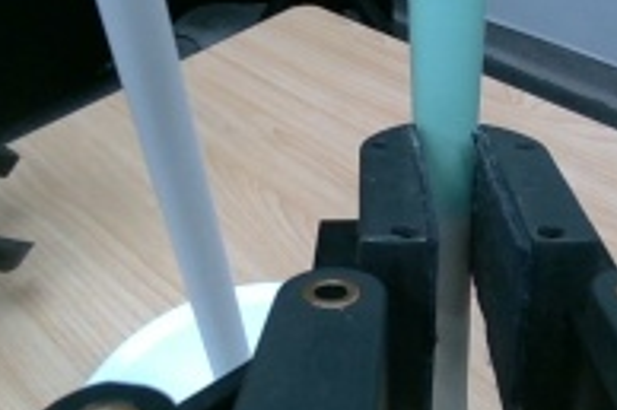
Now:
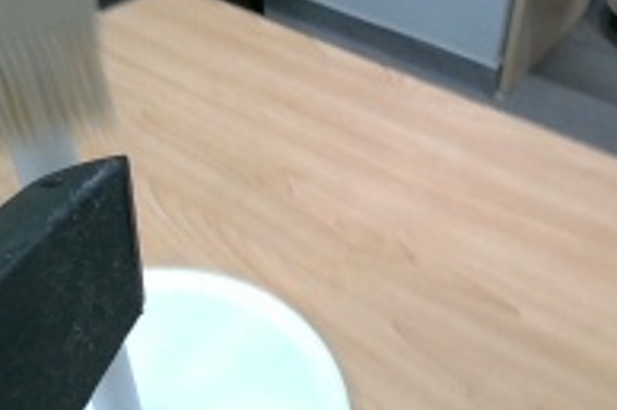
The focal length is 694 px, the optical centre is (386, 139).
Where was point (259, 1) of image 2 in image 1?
[388, 6]
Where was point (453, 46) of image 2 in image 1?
[584, 48]
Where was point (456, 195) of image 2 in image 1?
hidden
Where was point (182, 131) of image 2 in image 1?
[309, 149]
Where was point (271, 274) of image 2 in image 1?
hidden
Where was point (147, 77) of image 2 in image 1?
[279, 96]
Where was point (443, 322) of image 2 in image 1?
hidden
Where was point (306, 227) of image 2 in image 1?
hidden
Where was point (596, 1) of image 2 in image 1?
out of view
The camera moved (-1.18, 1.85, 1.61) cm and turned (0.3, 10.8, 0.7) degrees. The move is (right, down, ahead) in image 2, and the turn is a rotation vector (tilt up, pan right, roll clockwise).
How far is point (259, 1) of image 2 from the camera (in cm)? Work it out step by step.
Same point in image 1: (388, 6)
Lens distortion: small
With the camera's turn undone = (388, 6) rotated by (-0.3, -10.8, -0.7) degrees = (254, 8)
Shift in y = 8 - 1 = 7 px, too small to triangulate
Depth by eye ~ 206.4 cm
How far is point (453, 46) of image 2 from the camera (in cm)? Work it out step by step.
Same point in image 1: (584, 48)
Lens distortion: small
With the camera's turn undone = (584, 48) rotated by (-0.3, -10.8, -0.7) degrees = (447, 53)
Shift in y = 53 - 46 = 7 px, too small to triangulate
Depth by eye ~ 179.3 cm
